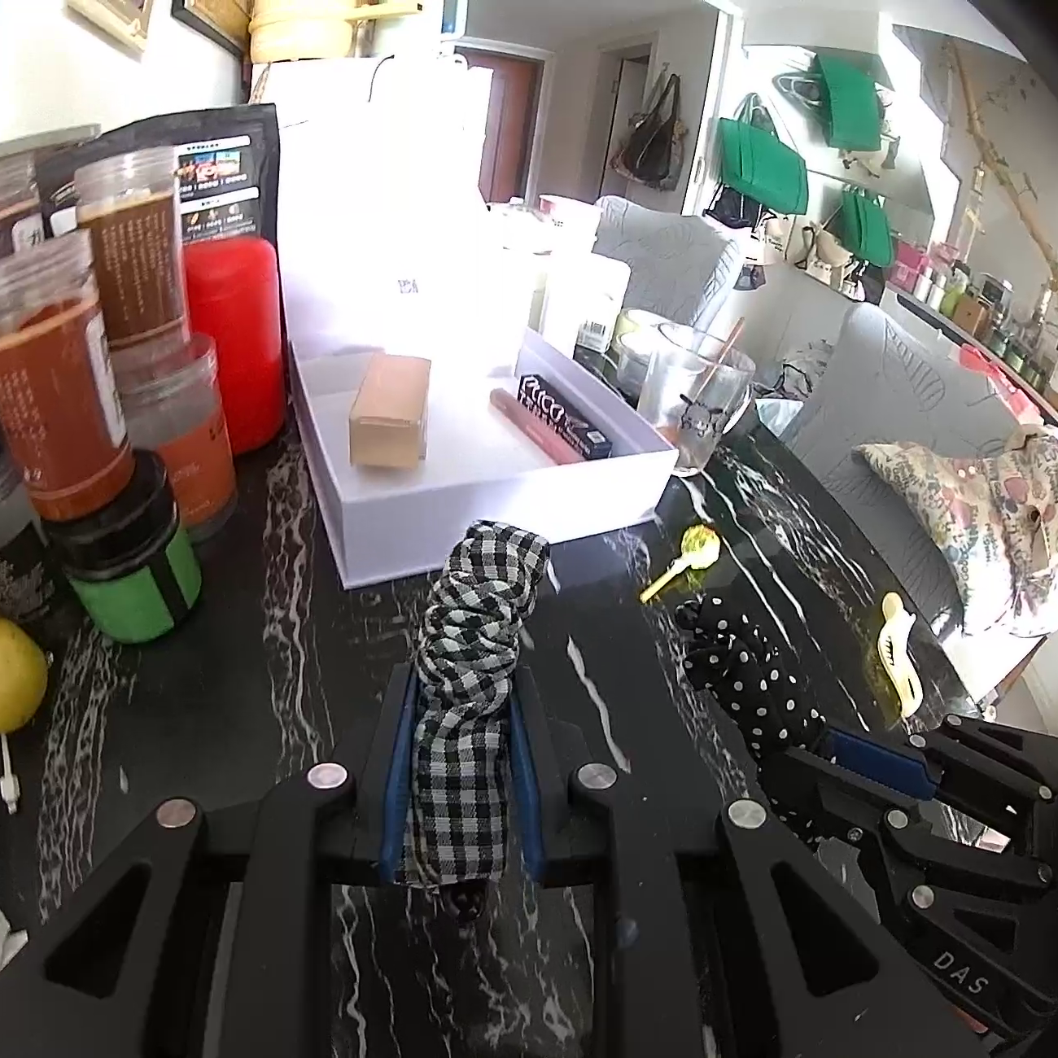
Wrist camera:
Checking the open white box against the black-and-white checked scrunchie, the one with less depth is the black-and-white checked scrunchie.
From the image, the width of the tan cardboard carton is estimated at 1.9 in.
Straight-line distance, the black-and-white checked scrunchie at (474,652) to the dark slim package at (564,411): 12.4 in.
